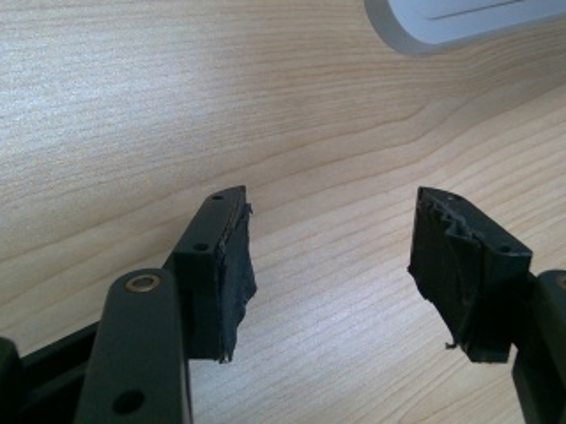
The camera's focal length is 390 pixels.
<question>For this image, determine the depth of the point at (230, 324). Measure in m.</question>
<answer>I'd estimate 0.085 m.</answer>
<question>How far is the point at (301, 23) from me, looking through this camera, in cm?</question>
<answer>It's about 13.6 cm away.</answer>
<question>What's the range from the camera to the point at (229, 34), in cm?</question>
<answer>Around 12.6 cm.</answer>
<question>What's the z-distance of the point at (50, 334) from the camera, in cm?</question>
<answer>Around 10.8 cm.</answer>
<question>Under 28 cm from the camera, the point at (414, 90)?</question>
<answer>yes</answer>
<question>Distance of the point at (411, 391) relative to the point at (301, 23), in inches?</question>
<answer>The distance is about 6.2 in.</answer>
